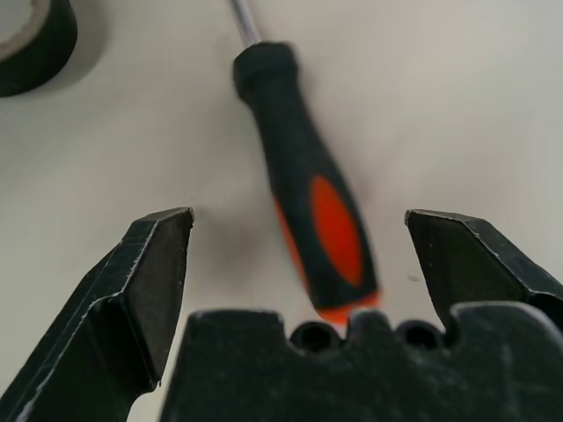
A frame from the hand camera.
| the point at (34, 51) distance from the rubbery black-and-orange screwdriver at (308, 211) (cm) | 9 |
| the rubbery black-and-orange screwdriver at (308, 211) camera depth (cm) | 10 |
| viewer distance to the point at (309, 98) (cm) | 12 |
